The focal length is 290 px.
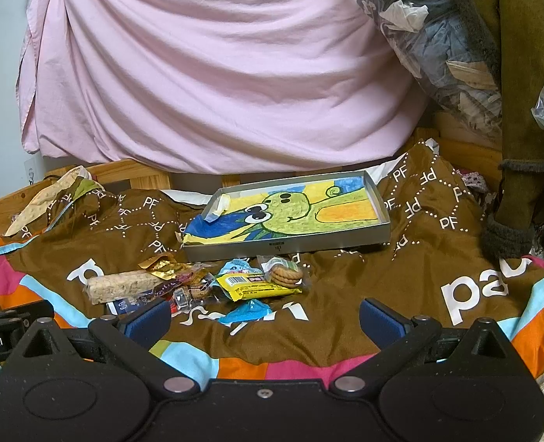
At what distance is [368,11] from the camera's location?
0.493 meters

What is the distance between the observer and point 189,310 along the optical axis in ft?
1.189

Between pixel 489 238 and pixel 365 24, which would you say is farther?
pixel 365 24

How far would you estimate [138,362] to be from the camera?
6.1 cm

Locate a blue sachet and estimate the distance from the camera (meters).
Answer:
[248, 310], 0.352 meters

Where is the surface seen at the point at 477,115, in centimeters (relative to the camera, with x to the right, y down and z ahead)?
(37.2, -19.5, 40.7)

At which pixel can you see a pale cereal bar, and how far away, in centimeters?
(124, 286), 38.7 centimeters

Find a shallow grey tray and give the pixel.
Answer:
(289, 244)

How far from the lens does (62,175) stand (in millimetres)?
690

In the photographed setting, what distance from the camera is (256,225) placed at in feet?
1.872

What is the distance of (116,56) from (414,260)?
80.8 centimetres

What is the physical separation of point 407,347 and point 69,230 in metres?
0.620

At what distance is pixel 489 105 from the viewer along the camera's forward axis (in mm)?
358

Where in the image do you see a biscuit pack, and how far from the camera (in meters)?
[285,273], 0.384 meters

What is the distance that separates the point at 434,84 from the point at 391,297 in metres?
0.430

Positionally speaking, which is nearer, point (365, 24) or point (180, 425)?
point (180, 425)

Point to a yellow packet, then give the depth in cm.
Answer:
(258, 285), 37.3 cm

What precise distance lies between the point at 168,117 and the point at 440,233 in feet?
2.098

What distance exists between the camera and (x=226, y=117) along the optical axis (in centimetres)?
65.4

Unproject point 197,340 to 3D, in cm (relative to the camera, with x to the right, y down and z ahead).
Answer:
(-7.8, 12.6, 28.2)

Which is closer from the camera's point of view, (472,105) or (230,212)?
(472,105)

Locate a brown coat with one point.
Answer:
[523,98]

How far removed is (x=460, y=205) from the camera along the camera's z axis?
418mm
